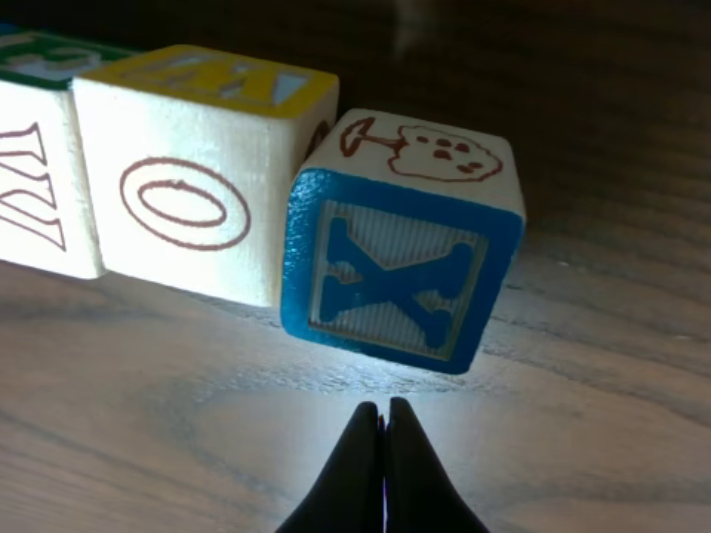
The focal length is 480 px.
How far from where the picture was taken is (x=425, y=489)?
0.061m

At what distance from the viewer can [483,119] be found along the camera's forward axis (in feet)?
0.267

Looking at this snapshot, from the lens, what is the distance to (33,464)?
173 mm

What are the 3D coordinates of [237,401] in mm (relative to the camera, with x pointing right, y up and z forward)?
(-32, -37, 133)

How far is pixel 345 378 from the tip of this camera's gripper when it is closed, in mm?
27

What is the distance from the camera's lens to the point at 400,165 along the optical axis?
0.209 feet

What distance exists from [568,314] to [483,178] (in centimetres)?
4.9

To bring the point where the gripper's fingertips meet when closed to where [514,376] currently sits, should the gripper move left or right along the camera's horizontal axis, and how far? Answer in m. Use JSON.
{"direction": "right", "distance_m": 0.033}

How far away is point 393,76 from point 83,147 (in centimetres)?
4.8

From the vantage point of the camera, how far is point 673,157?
7.8 cm

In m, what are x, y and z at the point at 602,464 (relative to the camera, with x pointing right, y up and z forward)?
(0.063, -0.050, 0.118)

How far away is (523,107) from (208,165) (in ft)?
0.170

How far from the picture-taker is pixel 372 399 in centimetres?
12.2

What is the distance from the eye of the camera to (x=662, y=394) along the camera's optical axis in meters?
0.104

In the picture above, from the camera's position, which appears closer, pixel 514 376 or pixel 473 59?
pixel 473 59

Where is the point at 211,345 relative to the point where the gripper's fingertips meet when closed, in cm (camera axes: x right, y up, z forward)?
(-4.0, 1.4, 2.9)

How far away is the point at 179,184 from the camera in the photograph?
64 millimetres

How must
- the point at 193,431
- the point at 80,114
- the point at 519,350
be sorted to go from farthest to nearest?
1. the point at 193,431
2. the point at 519,350
3. the point at 80,114

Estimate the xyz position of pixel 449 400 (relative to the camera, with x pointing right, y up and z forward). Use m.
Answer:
(0.023, -0.033, 0.117)

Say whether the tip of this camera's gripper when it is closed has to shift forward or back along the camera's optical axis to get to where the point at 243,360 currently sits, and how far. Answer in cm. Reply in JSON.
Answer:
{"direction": "forward", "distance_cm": 2.9}

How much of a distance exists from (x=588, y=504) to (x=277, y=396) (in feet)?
0.292

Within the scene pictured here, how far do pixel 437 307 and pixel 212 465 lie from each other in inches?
4.58

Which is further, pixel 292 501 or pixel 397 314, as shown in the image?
pixel 292 501

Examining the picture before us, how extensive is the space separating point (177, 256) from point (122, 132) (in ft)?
0.059

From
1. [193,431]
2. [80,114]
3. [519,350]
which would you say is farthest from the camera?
[193,431]

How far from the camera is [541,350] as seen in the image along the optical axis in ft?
0.342

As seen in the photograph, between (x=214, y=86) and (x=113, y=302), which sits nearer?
(x=214, y=86)
